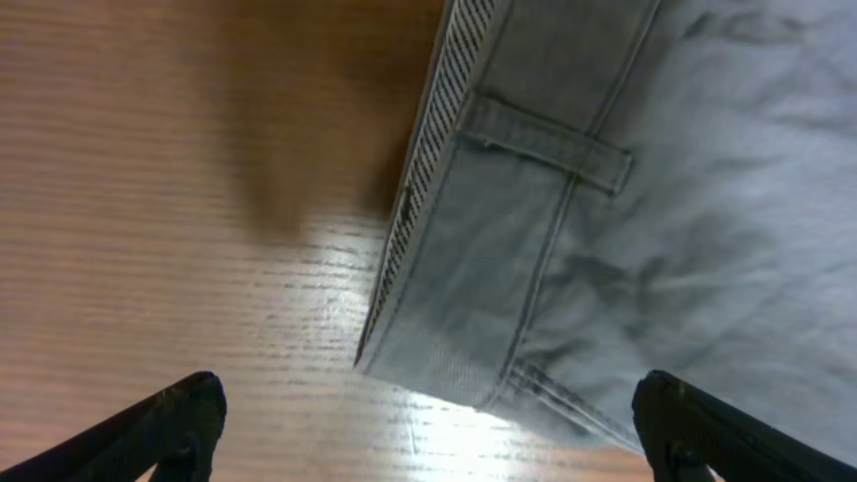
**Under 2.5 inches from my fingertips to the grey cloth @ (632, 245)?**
nope

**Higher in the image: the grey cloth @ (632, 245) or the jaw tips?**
the grey cloth @ (632, 245)

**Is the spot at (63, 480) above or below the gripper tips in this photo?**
below

